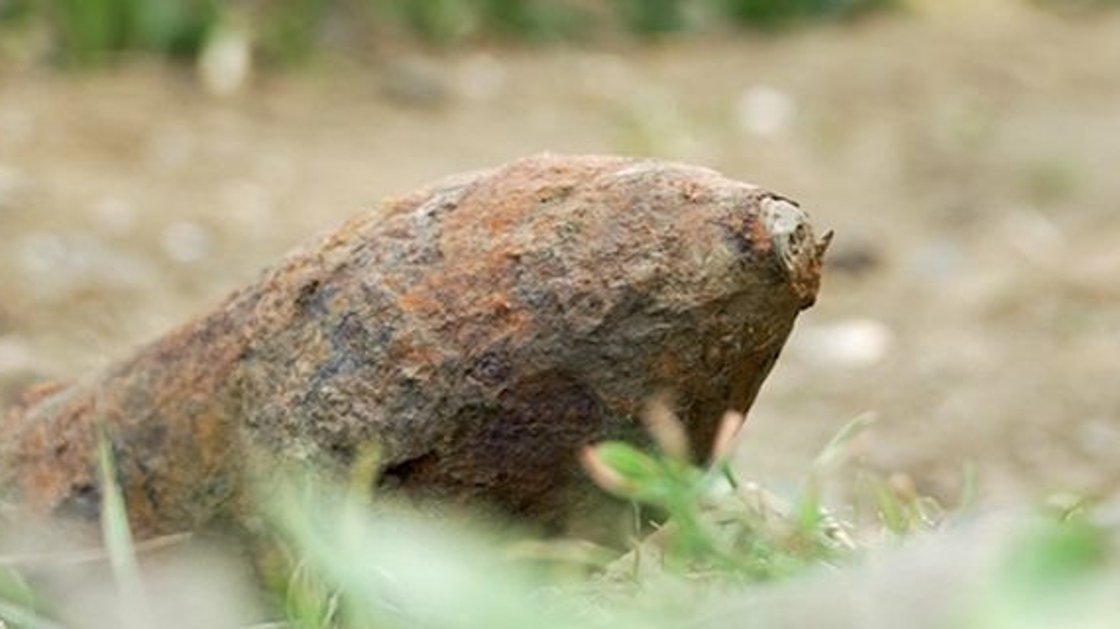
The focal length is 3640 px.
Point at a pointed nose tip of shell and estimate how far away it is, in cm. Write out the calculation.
Position in the image: (796, 246)
Endpoints: (777, 199), (816, 295)
Size in the image = √((816 − 777)² + (295 − 199)²) = 104 px
Physical size ≈ 2.6 cm
Distance = focal length × physical size ÷ size in the image = 3640 × 2.6 ÷ 104 = 91.0 cm
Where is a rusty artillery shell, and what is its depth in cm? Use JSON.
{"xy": [425, 352], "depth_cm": 91.9}
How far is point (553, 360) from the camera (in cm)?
90.9
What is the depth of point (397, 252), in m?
0.939
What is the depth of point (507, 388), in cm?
91.4
